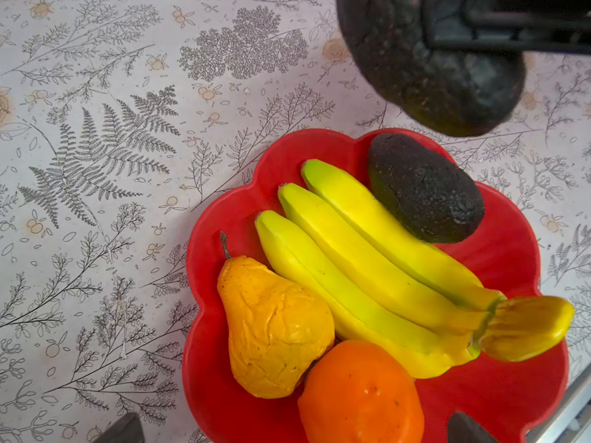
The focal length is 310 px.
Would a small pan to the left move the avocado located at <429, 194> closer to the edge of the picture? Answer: yes
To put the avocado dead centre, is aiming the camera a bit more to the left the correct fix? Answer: no
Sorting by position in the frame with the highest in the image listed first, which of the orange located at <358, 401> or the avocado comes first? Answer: the avocado
